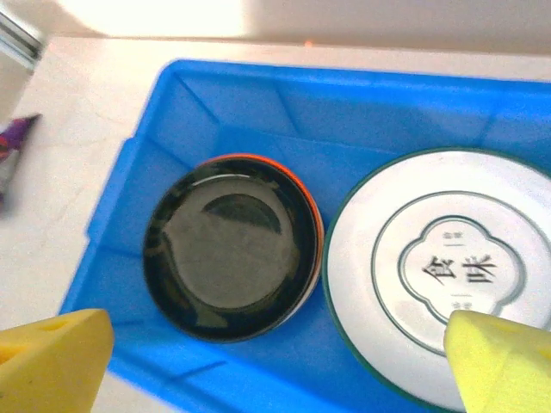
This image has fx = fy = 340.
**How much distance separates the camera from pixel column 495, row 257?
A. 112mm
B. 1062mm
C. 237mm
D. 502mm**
C. 237mm

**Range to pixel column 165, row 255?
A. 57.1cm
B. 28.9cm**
B. 28.9cm

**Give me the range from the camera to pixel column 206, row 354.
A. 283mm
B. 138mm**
A. 283mm

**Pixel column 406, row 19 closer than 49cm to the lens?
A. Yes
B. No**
A. Yes

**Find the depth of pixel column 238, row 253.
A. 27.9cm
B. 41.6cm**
A. 27.9cm

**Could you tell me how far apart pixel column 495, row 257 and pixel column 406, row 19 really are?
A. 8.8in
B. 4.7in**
A. 8.8in

